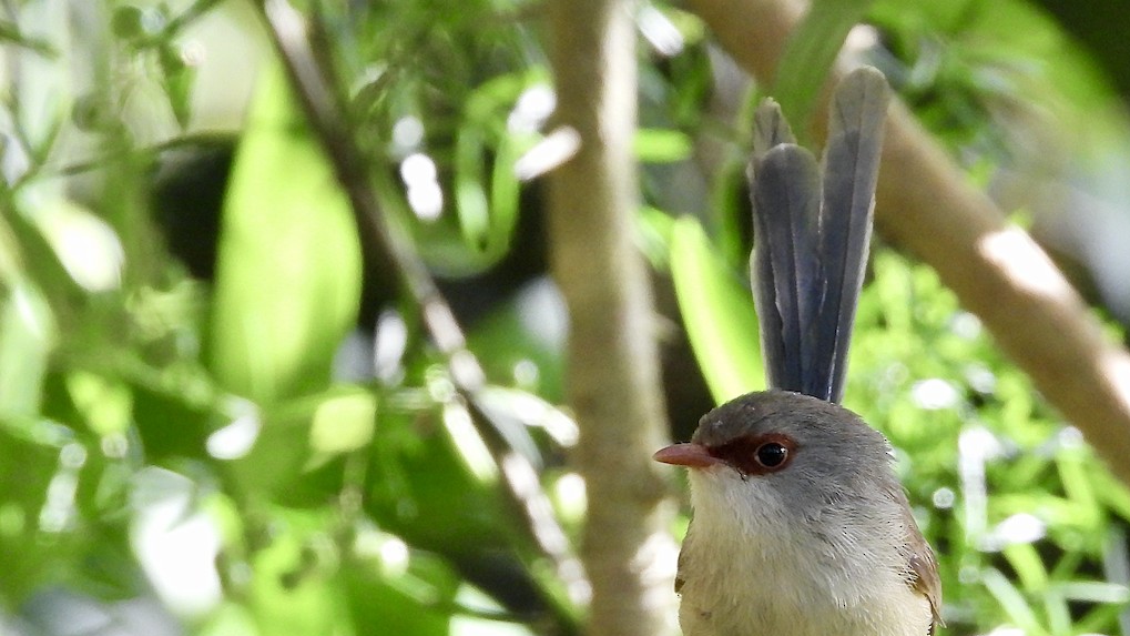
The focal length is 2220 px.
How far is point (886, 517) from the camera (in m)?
0.349
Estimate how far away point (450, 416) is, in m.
0.423
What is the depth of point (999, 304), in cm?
37.8
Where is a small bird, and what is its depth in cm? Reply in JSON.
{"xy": [801, 467], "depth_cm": 34.6}
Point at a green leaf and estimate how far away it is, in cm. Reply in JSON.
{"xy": [282, 258], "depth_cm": 41.6}
